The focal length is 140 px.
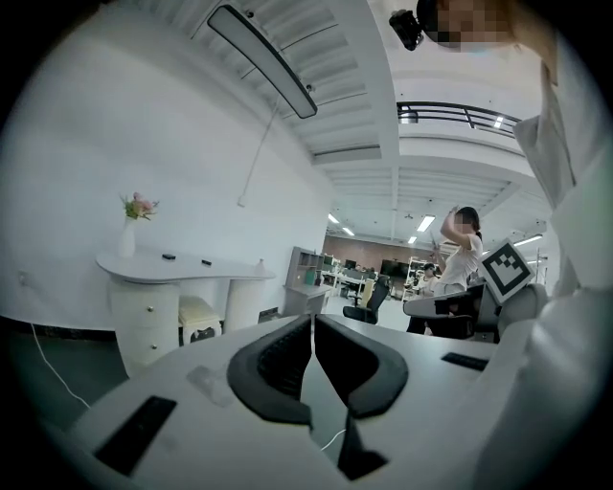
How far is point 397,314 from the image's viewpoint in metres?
3.366

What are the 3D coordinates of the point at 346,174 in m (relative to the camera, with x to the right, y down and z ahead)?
(0.685, -1.309, 2.490)

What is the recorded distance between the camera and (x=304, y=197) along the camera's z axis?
2.115 meters

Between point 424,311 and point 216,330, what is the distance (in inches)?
46.98

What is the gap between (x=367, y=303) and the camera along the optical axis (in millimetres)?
2288

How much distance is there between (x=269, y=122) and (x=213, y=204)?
1.140 meters

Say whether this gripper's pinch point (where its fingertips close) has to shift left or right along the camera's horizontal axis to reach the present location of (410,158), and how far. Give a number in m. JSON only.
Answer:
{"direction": "right", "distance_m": 1.169}

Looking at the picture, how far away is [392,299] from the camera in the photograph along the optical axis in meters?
4.670

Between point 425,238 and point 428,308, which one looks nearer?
point 428,308

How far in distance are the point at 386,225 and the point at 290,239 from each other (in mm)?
3809

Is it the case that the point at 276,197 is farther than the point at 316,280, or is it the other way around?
the point at 316,280

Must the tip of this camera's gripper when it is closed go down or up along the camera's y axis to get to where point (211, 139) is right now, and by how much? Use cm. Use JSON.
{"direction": "up", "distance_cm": 92.4}

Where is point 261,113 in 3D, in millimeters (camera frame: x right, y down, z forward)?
(-513, -1427, 1202)

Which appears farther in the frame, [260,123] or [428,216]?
[428,216]

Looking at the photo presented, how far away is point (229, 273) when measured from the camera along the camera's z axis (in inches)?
31.49

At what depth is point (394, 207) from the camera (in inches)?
111.79

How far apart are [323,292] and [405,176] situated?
91.60 inches

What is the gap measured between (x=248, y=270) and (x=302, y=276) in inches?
57.75

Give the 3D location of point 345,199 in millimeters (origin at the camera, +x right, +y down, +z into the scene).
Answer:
(922, -1167, 3562)

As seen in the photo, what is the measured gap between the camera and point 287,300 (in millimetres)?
2061

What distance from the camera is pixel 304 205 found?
2.148 metres

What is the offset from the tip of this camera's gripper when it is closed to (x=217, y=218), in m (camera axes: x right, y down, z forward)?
(-0.797, -0.280, 1.008)

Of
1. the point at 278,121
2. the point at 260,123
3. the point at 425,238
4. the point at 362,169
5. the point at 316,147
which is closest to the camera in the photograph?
the point at 260,123

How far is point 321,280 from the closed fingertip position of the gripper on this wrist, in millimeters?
2463

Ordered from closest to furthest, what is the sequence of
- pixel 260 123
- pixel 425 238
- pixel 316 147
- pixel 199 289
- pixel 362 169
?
pixel 199 289 < pixel 260 123 < pixel 316 147 < pixel 362 169 < pixel 425 238

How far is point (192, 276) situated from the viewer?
0.559 meters

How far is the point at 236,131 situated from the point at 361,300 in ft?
14.135
